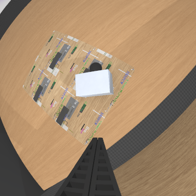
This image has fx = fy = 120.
further back: the surface at x=142, y=123 or the ball located at x=95, y=67:
the surface at x=142, y=123
depth reading for the box located at x=94, y=84:
35.1 cm
the surface at x=164, y=175 depth (from camera):
43.9 cm
the surface at x=115, y=107 depth (from camera):
39.4 cm
the surface at x=121, y=136/the surface at x=167, y=158 farther from lens:
the surface at x=167, y=158
the surface at x=14, y=114 camera range:
55.2 cm
the surface at x=151, y=92 depth:
36.2 cm
real distance the surface at x=115, y=107 to the ball located at x=95, y=67:
14.7 cm
